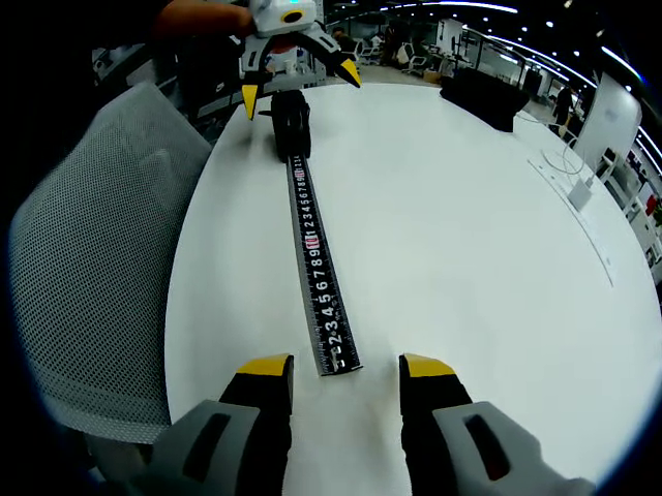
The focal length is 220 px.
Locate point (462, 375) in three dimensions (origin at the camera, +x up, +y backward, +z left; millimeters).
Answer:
(-88, -122, -89)

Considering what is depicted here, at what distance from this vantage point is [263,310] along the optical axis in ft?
0.516

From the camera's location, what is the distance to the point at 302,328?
0.149 m

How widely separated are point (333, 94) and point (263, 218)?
0.425m

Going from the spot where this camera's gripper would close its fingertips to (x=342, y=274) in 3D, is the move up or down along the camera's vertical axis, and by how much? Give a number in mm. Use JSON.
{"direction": "up", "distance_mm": 45}

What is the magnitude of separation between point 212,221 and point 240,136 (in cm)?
21.6

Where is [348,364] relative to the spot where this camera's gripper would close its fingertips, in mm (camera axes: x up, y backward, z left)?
(-7, 2, -1)

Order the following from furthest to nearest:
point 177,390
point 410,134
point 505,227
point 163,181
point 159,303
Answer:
1. point 410,134
2. point 163,181
3. point 505,227
4. point 159,303
5. point 177,390

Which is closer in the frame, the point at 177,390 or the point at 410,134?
the point at 177,390

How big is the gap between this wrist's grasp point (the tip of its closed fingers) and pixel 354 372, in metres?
0.019

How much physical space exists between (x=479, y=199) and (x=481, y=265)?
3.72 inches

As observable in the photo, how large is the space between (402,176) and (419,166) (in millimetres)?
35

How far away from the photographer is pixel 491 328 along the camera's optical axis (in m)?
0.139

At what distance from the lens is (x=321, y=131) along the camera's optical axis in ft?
1.012

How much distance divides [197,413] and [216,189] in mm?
263

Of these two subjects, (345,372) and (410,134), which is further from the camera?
(410,134)

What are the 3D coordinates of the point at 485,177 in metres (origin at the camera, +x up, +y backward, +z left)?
(0.106, -0.243, -0.203)

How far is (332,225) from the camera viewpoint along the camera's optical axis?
199 mm

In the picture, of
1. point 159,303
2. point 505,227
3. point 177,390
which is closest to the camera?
point 177,390

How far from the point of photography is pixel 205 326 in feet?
0.489

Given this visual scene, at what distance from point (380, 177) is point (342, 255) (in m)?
0.114

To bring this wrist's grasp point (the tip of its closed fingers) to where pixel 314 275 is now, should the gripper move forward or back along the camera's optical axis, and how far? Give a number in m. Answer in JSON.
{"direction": "forward", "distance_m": 0.036}

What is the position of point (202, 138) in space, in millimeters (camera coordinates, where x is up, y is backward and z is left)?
(210, -304, 251)

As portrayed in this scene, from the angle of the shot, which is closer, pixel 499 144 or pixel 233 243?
pixel 233 243

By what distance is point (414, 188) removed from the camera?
225 mm

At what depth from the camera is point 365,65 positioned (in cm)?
364.3

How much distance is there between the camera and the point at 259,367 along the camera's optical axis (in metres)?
0.089
